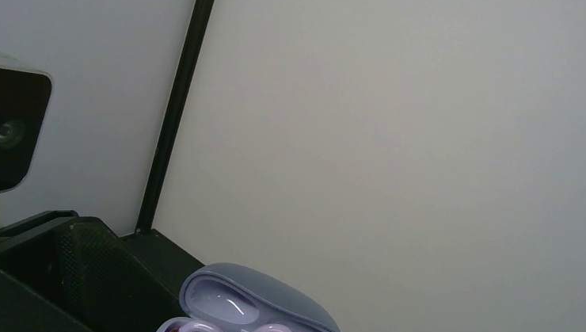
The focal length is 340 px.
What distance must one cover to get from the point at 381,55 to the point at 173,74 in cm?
50.2

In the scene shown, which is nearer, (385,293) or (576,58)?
(576,58)

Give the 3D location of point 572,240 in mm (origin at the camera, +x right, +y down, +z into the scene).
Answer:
(438, 117, 536)

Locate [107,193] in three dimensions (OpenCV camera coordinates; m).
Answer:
(-0.454, 0.068, 0.826)

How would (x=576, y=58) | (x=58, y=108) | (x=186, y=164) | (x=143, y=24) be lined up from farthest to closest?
(x=186, y=164) > (x=143, y=24) > (x=58, y=108) > (x=576, y=58)

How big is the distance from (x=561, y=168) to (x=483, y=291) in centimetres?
23.9

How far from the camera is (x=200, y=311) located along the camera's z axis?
0.402 feet

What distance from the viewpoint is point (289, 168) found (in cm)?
74.7

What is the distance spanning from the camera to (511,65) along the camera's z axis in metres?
0.551

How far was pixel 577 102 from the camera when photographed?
51.9 centimetres

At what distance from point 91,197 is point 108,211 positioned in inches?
2.82

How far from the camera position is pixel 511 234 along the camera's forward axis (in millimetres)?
570

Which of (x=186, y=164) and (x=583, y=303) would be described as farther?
(x=186, y=164)

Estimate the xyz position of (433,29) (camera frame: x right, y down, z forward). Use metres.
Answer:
(0.243, -0.235, 0.598)

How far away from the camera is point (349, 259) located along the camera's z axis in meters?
0.699

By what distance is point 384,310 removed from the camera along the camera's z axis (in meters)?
0.675

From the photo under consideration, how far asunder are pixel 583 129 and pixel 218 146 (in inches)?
27.29

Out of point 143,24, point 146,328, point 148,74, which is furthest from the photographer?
point 148,74

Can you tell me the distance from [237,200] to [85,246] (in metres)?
0.696

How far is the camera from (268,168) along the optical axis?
771mm

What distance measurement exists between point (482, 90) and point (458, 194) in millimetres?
179

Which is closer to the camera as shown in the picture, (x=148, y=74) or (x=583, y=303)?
(x=583, y=303)

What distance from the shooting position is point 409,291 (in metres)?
0.650
